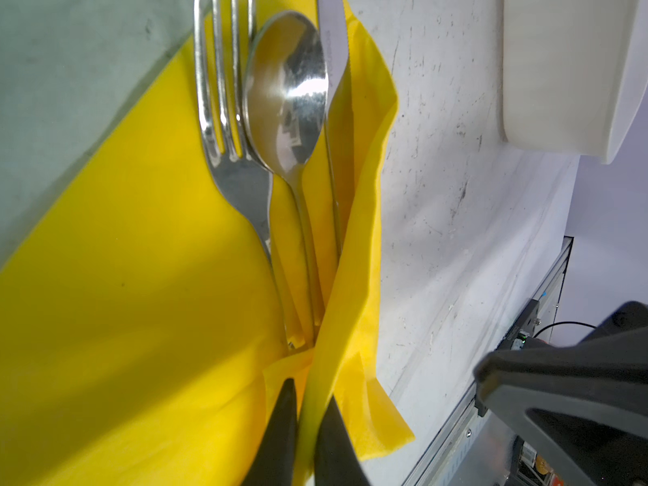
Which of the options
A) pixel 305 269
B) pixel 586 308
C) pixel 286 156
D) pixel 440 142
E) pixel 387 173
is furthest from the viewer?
pixel 586 308

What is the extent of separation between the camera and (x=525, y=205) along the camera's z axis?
326mm

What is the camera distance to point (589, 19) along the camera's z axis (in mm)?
160

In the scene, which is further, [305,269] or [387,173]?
[387,173]

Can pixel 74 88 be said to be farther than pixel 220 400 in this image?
No

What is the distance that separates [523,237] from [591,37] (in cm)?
23.5

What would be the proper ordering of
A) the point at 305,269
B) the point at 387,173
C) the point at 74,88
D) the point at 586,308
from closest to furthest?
the point at 74,88 < the point at 305,269 < the point at 387,173 < the point at 586,308

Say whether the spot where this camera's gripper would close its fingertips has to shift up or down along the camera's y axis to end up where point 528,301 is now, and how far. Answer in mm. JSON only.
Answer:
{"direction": "down", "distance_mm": 37}

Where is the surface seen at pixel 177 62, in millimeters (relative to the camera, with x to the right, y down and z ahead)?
(-41, -47, 73)

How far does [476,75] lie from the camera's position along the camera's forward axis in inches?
7.44

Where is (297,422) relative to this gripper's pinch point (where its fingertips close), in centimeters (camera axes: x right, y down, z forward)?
(-0.2, -0.2, -1.6)

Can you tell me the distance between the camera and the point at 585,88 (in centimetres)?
17.7

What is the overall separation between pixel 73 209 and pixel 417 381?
25.0cm

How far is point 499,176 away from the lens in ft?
0.844

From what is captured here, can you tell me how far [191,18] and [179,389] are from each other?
109mm

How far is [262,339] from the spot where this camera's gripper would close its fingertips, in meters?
0.029

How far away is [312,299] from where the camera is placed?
0.413 feet

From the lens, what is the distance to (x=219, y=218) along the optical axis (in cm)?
9.1

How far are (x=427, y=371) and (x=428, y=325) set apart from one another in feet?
0.151

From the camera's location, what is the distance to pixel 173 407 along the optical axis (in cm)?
9.2

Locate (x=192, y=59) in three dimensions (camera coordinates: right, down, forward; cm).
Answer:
(-3.8, -4.9, 7.5)

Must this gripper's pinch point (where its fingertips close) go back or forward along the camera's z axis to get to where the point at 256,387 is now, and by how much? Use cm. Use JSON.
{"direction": "forward", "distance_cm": 2.1}

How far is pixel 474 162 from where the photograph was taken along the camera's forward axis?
8.51 inches

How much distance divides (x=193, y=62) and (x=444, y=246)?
0.635ft

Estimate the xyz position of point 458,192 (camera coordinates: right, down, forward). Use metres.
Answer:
(0.099, -0.035, 0.209)

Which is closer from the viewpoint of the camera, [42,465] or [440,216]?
[42,465]

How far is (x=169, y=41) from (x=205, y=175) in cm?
3.5
